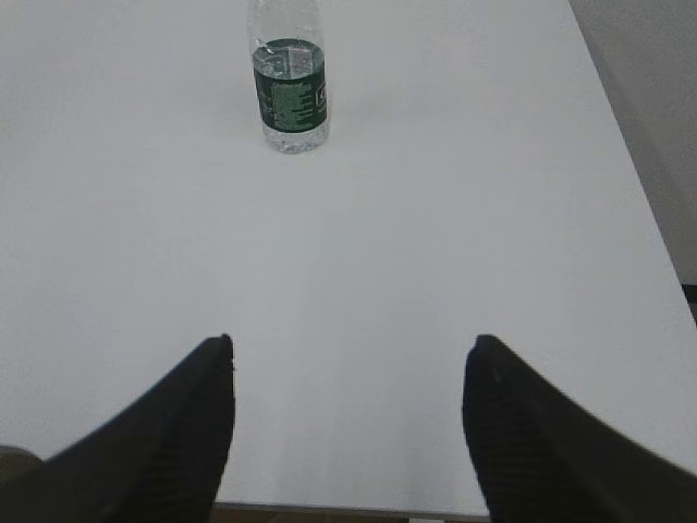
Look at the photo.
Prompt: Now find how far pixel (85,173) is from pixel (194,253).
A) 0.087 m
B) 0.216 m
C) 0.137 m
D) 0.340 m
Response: C) 0.137 m

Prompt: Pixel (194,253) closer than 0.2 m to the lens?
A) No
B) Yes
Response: A) No

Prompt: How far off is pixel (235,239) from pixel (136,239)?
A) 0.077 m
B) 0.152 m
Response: A) 0.077 m

